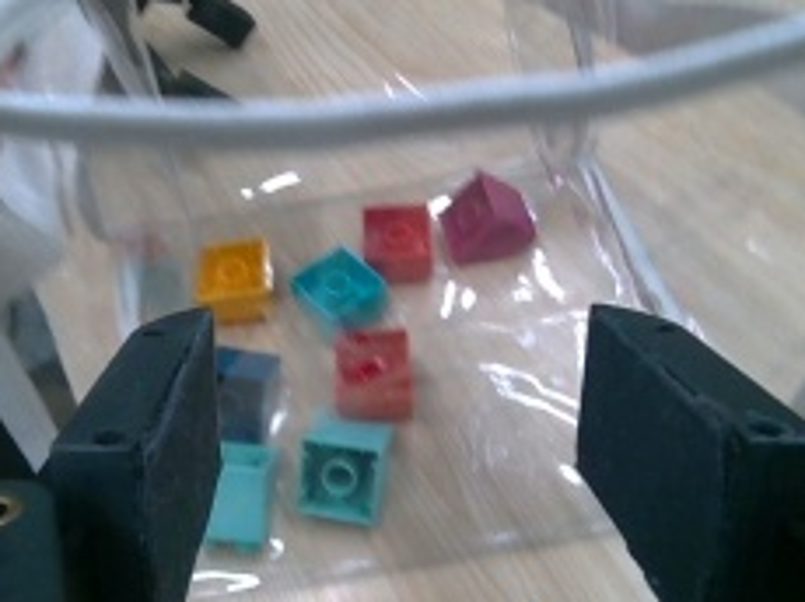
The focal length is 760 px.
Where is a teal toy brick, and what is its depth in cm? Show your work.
Position in the image: (348, 446)
Edges: (335, 520), (351, 420)
Size in the image = √((351 − 335)² + (520 − 420)²) = 101 px
Actual size ≈ 3.9 cm
Depth = focal length × actual size ÷ size in the image = 760 × 3.9 ÷ 101 = 29.3 cm
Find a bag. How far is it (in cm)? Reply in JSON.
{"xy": [740, 124], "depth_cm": 41.0}
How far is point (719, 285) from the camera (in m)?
0.349
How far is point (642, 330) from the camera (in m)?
0.091
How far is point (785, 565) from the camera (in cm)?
7.1
